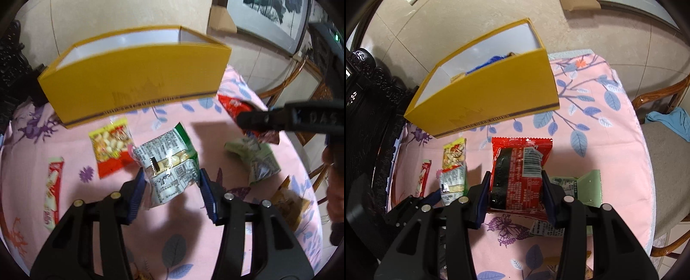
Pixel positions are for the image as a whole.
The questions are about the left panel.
Q1. Say the depth of the pink tablecloth at pixel (193, 226).
A1. Maybe 131 mm.

Q2. In three-dimensional space, how far apart are the pink tablecloth at pixel (193, 226) and pixel (209, 241)?
A2. Best guess: 31 mm.

Q3. Determine whether pixel (75, 117) is positioned at a distance of less than 80 mm from the camera.
A3. no

Q4. How far back from the lens is pixel (200, 141)?
A4. 204 mm from the camera.

Q5. Estimate depth: the green-edged silver snack packet at pixel (169, 165).
A5. The green-edged silver snack packet at pixel (169, 165) sits about 112 mm away.

